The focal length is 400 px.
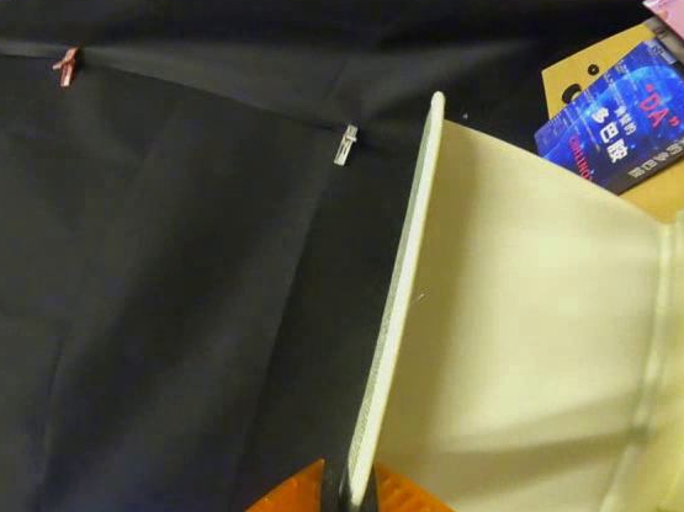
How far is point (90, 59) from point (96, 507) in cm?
113.1

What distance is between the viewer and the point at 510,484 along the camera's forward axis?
0.16m

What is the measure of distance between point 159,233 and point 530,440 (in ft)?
2.42

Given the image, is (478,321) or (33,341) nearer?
(478,321)

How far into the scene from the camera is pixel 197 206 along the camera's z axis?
0.77 meters

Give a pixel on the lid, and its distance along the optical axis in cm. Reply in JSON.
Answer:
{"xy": [526, 336], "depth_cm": 17.5}

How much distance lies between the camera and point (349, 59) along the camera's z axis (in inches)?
30.36

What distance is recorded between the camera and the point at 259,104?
853 mm

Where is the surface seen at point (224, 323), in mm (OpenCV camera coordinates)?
(-224, 142, 737)

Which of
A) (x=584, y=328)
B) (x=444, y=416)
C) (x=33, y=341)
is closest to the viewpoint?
(x=444, y=416)

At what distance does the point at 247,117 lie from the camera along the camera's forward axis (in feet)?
2.79

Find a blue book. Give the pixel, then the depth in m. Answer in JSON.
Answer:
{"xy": [631, 121], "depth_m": 0.376}

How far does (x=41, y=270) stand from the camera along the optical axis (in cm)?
62.8

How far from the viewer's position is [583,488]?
0.560ft

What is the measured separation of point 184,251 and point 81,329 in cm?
26.5

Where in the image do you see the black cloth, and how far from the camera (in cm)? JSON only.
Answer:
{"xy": [107, 312], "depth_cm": 66.3}

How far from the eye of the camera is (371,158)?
0.93 m

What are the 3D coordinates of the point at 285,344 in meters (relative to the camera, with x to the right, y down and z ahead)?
(-0.112, 0.196, 0.768)

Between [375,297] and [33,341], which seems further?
[375,297]

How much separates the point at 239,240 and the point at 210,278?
4.12 inches
